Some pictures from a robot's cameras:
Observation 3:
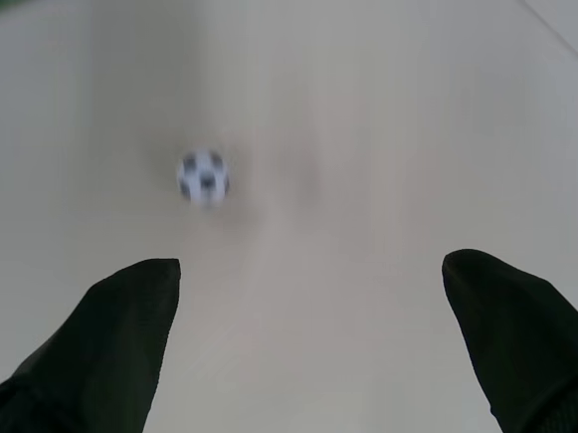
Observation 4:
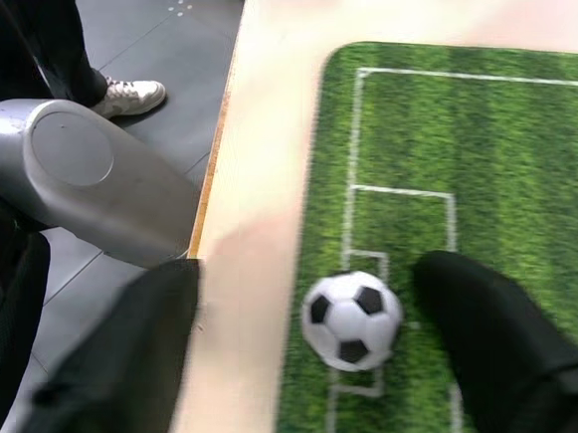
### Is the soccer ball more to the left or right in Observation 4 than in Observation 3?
Right

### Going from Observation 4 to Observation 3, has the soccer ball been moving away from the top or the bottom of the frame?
The bottom

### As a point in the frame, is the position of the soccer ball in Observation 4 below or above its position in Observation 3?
Below

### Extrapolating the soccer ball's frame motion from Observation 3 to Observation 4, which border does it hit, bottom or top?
Bottom

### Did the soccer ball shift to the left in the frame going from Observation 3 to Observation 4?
No

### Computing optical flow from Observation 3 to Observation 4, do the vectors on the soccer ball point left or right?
Right

